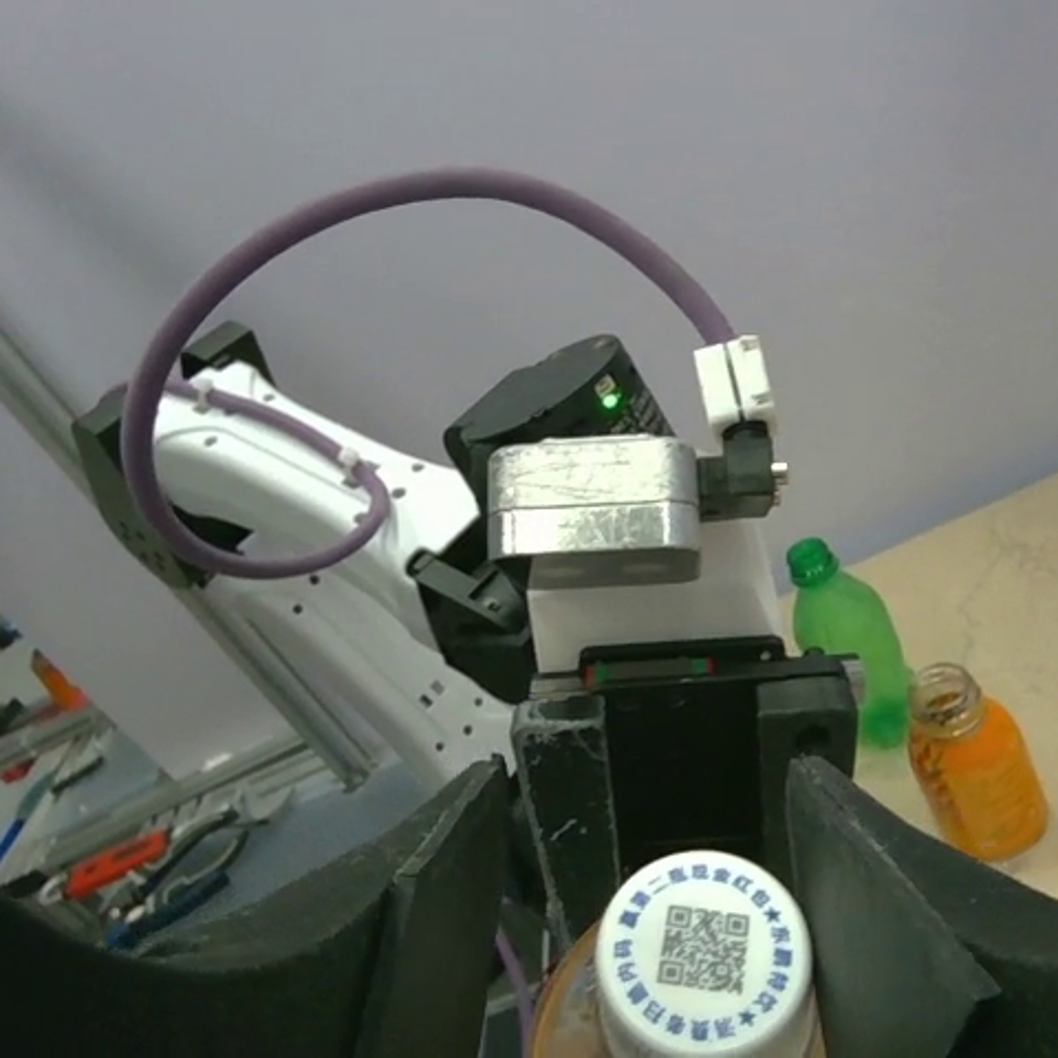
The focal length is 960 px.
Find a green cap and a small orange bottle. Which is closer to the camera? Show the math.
Green cap: at (812, 560), depth ~ 59.2 cm
Small orange bottle: at (973, 765), depth ~ 50.8 cm
Comparison: 50.8 < 59.2
Closer to the camera: small orange bottle
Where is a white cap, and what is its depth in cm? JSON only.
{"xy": [702, 948], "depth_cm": 12.3}
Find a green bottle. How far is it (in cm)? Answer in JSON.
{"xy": [843, 622], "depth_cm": 60.0}
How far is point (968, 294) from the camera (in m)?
0.754
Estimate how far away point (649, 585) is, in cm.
21.1
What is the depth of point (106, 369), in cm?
73.9
